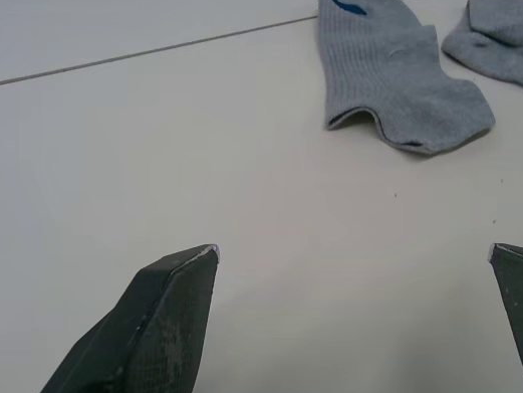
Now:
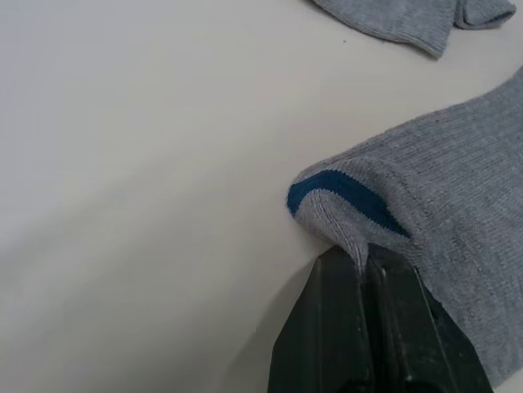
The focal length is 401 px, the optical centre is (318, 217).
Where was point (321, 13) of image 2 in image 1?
[462, 66]
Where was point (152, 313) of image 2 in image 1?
[369, 164]
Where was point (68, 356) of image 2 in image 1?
[335, 171]
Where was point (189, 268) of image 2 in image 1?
[386, 152]
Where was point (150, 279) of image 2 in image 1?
[368, 153]
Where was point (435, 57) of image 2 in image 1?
out of view
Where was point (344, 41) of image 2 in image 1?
[474, 79]
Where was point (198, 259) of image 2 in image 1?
[390, 150]
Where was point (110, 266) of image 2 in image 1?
[352, 147]
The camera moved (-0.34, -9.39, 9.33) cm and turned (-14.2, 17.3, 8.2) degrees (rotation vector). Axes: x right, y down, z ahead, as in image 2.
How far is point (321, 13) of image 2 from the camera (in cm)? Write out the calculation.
Same point in image 1: (462, 66)
Lens distortion: small
Corrected for the turn = (462, 66) rotated by (14.2, -17.3, -8.2) degrees = (314, -62)
Parallax in y = -62 - 13 = -75 px
Pixels from centre = -62 - 217 = -279 px
Depth = (focal length × move down - pixels from centre × move ahead) / parallax = (401 × (-9.39) - (-279) × 9.33) / (-75) = (-3765.39 - (-2603.07)) / (-75) = -1162.32 / (-75) = 15.5 cm
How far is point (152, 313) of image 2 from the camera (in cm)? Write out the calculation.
Same point in image 1: (369, 164)
Lens distortion: small
Corrected for the turn = (369, 164) rotated by (14.2, -17.3, -8.2) degrees = (230, 57)
Parallax in y = 57 - 313 = -256 px
Pixels from centre = 57 - 217 = -160 px
Depth = (focal length × move down - pixels from centre × move ahead) / parallax = (401 × (-9.39) - (-160) × 9.33) / (-256) = (-3765.39 - (-1492.8)) / (-256) = -2272.59 / (-256) = 8.9 cm
